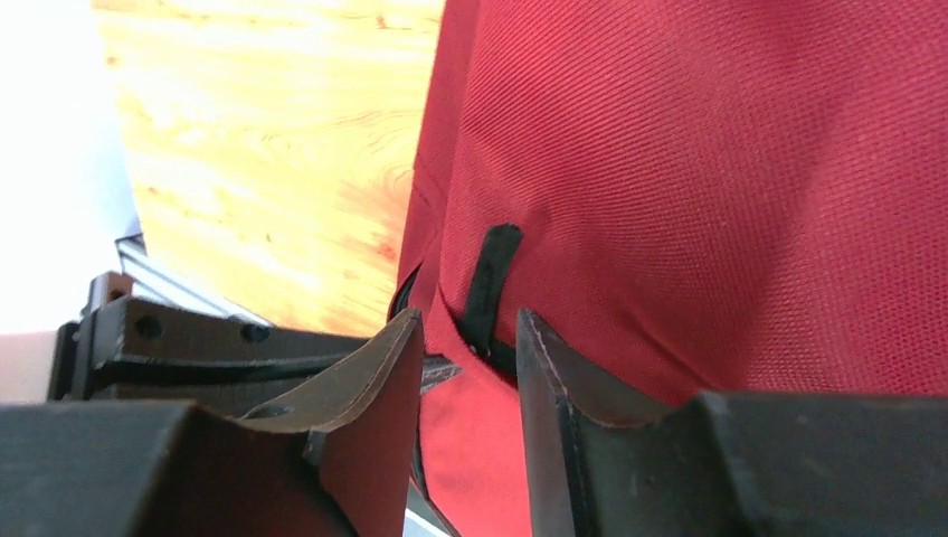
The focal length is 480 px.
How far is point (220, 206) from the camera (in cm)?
42.1
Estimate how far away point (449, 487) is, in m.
0.28
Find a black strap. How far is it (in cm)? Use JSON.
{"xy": [504, 235], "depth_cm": 14.9}
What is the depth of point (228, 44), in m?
0.34
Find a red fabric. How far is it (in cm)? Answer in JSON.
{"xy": [699, 140], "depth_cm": 11.2}
